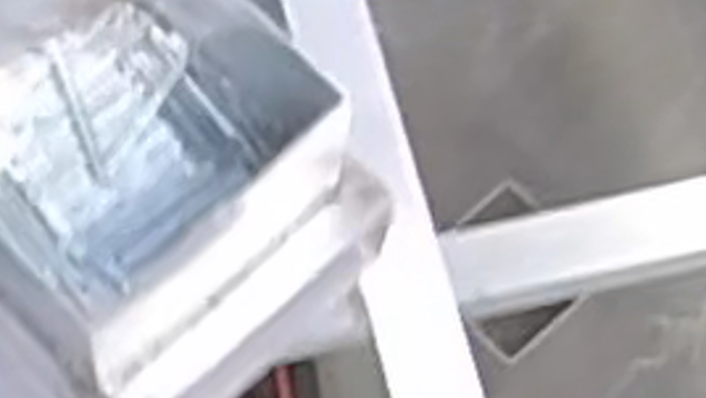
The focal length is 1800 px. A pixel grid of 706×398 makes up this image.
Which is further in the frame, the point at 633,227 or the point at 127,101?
the point at 633,227

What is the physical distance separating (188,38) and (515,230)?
138mm

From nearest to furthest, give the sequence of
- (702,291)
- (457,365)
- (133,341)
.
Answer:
1. (133,341)
2. (457,365)
3. (702,291)

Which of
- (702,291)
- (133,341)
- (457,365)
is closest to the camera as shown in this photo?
(133,341)

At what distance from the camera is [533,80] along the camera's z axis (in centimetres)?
142.9

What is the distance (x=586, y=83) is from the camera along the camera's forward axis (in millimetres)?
1431

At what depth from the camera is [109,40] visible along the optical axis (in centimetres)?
56.3

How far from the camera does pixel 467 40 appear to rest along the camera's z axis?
1.406 meters

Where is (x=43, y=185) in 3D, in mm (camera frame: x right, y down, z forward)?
(-95, -4, 547)

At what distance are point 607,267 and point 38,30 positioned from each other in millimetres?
214

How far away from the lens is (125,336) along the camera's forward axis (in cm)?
53.2

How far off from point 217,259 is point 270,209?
0.89 inches

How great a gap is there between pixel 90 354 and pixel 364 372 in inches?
28.13

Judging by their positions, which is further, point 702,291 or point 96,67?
point 702,291

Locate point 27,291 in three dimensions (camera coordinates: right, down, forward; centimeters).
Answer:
(-9.6, 2.7, 52.8)

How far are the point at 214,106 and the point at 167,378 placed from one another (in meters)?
0.086

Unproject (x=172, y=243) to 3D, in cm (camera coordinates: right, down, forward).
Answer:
(-5.4, 1.3, 53.9)

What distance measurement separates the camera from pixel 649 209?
0.632m

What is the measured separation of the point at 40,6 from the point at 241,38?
66 mm

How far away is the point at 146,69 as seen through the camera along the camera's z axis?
56.2cm

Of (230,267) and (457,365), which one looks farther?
(457,365)

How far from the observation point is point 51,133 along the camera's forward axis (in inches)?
21.98

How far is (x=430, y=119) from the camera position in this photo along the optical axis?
144.3 centimetres
